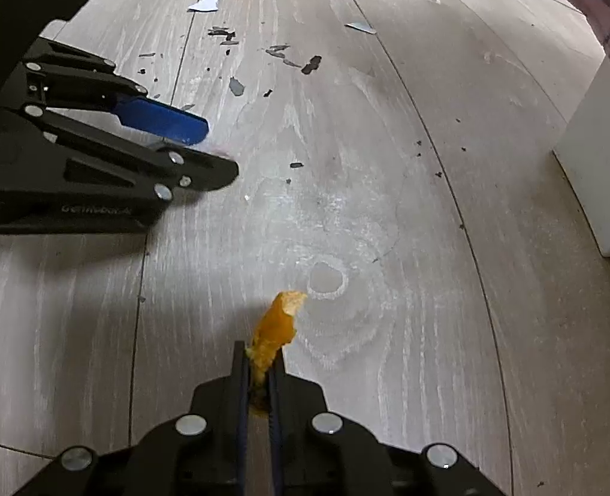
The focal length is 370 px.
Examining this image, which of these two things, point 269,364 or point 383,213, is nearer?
point 269,364

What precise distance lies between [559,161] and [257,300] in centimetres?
24.3

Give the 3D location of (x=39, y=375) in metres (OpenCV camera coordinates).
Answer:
(-0.122, 0.059, 0.130)

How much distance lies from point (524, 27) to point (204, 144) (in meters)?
0.471

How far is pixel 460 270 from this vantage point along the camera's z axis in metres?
0.173

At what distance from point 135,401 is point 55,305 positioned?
6.6 centimetres

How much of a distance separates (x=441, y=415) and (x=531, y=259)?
0.340 ft

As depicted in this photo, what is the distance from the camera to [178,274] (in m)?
0.161

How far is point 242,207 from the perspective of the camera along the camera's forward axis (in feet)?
0.596

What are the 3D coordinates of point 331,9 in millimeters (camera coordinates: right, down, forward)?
(34, -238, 311)

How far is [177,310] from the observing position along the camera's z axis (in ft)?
0.500

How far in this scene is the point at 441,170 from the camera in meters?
0.206

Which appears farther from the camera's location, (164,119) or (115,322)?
(164,119)

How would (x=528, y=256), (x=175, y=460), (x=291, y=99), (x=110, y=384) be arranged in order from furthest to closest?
(x=291, y=99), (x=528, y=256), (x=110, y=384), (x=175, y=460)

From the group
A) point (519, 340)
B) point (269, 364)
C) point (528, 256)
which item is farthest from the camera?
point (528, 256)

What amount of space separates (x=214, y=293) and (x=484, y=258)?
0.450ft

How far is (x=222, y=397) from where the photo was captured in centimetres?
8.8

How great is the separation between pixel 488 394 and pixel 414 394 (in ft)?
0.124

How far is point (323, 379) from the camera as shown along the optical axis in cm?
14.3

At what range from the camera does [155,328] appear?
148 mm

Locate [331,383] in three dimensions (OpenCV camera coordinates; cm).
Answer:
(1.2, 5.5, 14.2)

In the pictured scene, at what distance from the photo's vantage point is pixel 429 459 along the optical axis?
0.214 feet
